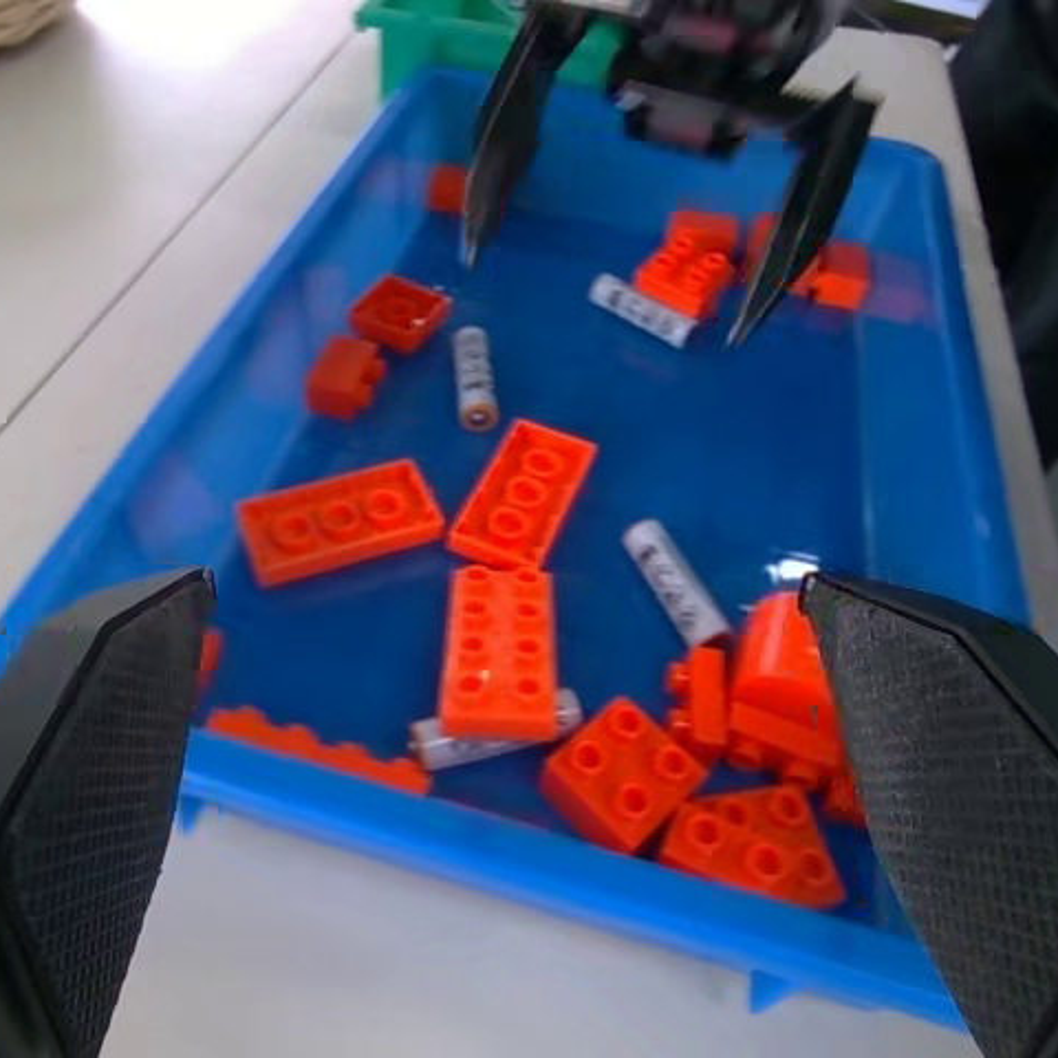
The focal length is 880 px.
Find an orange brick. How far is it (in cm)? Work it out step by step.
Position in the image: (510, 519)
Endpoints: (482, 476), (563, 517)
Apparent size = sqrt((563 - 482)^2 + (517 - 476)^2) = 91 px
Actual size: about 2.9 cm
Distance from the camera = focal length * actual size / apparent size = 880 * 2.9 / 91 = 28.0 cm
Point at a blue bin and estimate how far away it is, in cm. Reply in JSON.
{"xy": [829, 441], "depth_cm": 31.7}
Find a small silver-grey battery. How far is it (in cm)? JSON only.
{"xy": [470, 342], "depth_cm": 32.4}
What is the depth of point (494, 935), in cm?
20.9
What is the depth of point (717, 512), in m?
0.29
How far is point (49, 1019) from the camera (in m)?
0.06
